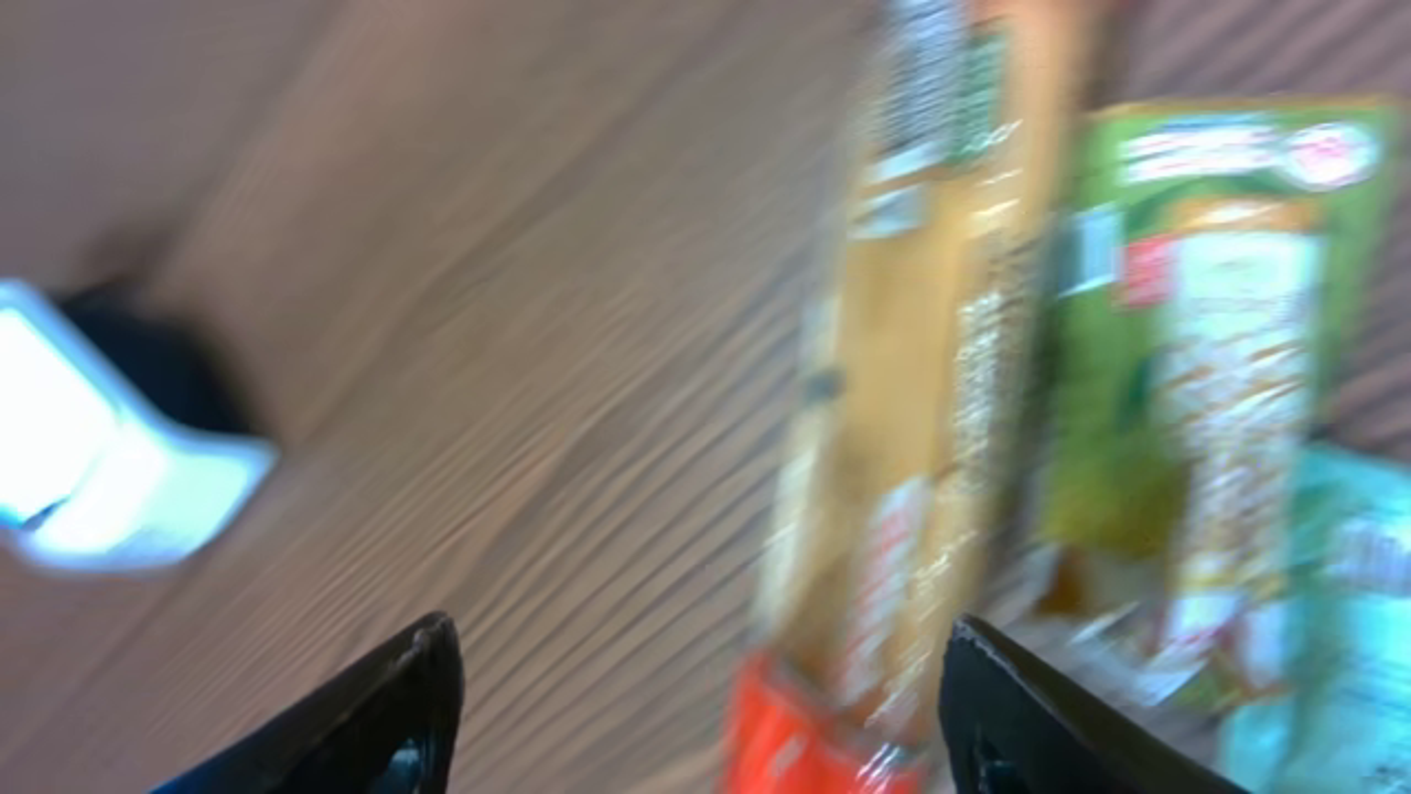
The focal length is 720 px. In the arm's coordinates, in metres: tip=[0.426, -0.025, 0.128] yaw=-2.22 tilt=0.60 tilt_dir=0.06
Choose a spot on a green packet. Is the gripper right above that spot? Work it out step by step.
Green packet: at (1319, 739)
Where the gripper would land: (843, 544)
Offset right in the image ≈ 0.101 m
Offset up in the image ≈ -0.042 m
Image right, in the arm's axes = (cos(yaw), sin(yaw)) = (cos(-2.22), sin(-2.22)) = (-0.605, -0.797)
Image up, in the arm's axes = (-sin(yaw), cos(yaw)) = (0.797, -0.605)
Move = offset right × image right + offset up × image up = 0.101 × (-0.605, -0.797) + (-0.042) × (0.797, -0.605) = (-0.095, -0.055) m
Target = tip + move = (0.426, -0.025) + (-0.095, -0.055) = (0.331, -0.080) m
Distance to move = √((-0.095)² + (-0.055)²) = 0.110 m
Lined up (within 0.02 m)? 0.110 ≥ 0.02, so no
